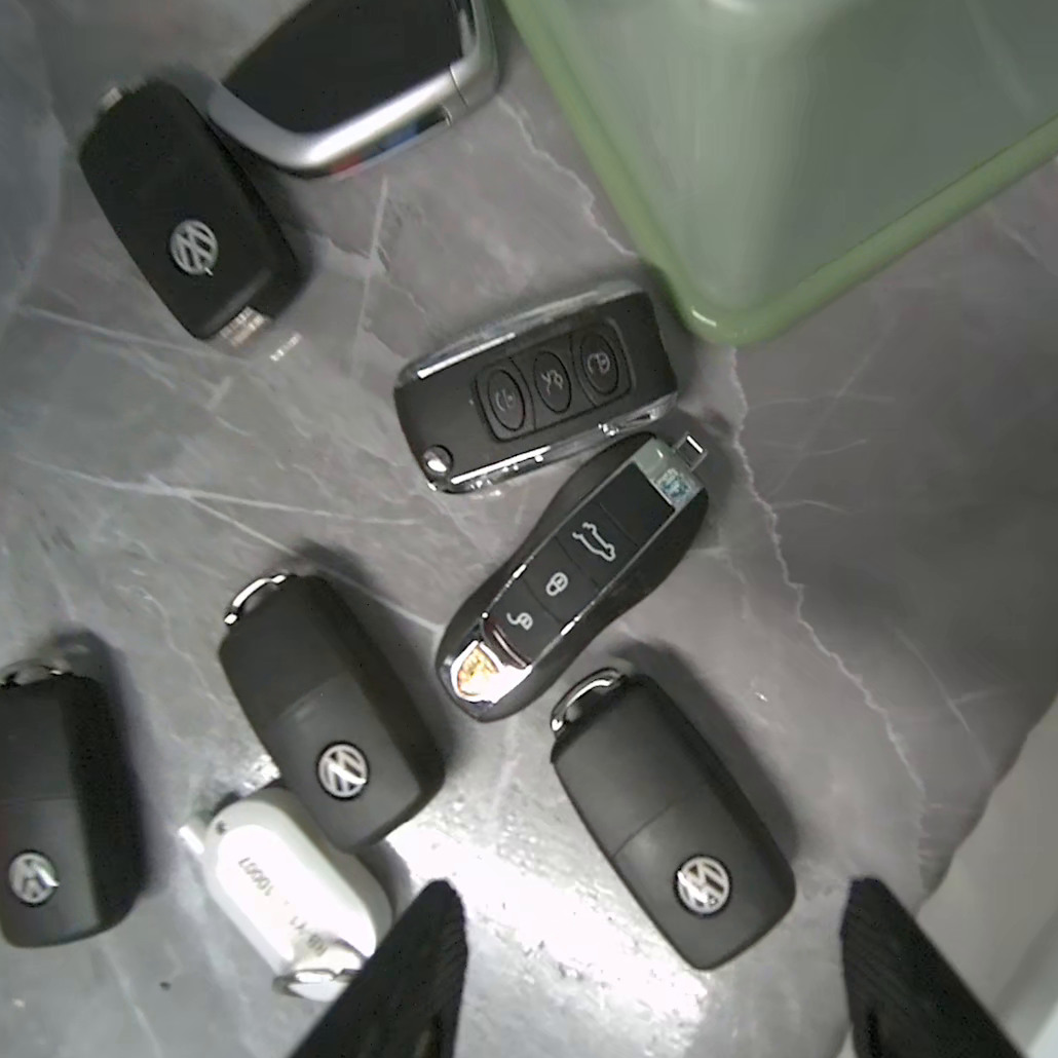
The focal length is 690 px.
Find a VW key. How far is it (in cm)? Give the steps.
Position in the image: (673, 833)
Opposite edges: (605, 856), (727, 771)
Span in the image = √((727 - 605)² + (856 - 771)²) = 149 px
Actual span ≈ 3.5 cm
Depth = focal length × actual span / span in the image = 690 × 3.5 / 149 = 16.2 cm
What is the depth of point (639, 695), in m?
0.165
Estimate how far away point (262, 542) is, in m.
0.193
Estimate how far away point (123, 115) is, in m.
0.180
